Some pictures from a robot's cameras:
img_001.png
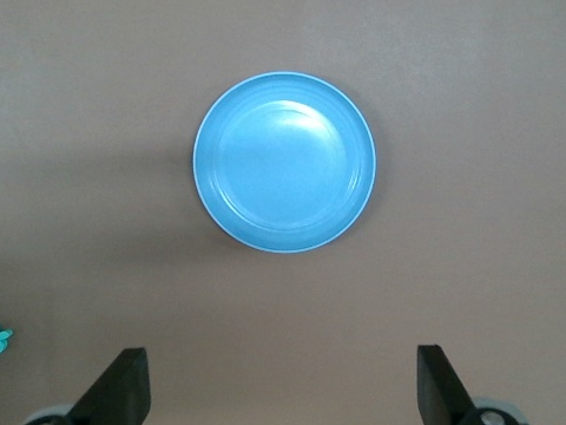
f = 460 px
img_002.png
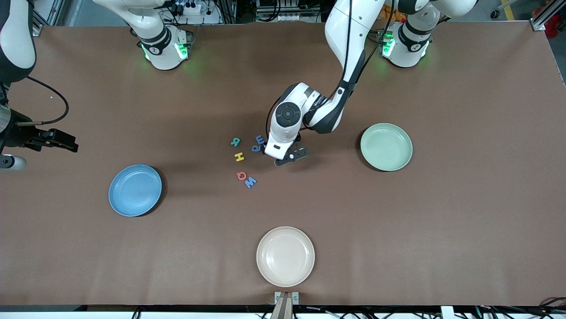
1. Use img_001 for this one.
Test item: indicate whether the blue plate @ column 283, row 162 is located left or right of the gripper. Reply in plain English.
That's left.
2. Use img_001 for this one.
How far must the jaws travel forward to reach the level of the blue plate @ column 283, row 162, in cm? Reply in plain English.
35.6 centimeters in the pointing direction.
